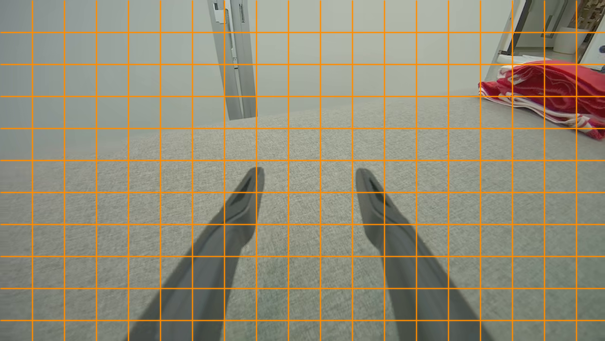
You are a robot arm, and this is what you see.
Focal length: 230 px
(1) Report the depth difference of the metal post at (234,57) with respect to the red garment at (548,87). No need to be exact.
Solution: 9 in
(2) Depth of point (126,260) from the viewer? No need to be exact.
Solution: 5 in
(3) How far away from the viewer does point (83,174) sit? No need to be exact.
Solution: 8 in
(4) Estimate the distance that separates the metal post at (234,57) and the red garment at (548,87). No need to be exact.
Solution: 23 in
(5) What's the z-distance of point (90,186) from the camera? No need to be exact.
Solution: 7 in
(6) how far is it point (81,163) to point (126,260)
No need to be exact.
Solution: 6 in
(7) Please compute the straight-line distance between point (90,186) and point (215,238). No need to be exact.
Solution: 7 in
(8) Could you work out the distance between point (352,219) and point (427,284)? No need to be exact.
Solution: 4 in
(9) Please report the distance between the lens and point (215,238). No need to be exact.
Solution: 3 in
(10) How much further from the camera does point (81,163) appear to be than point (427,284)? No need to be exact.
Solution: 6 in
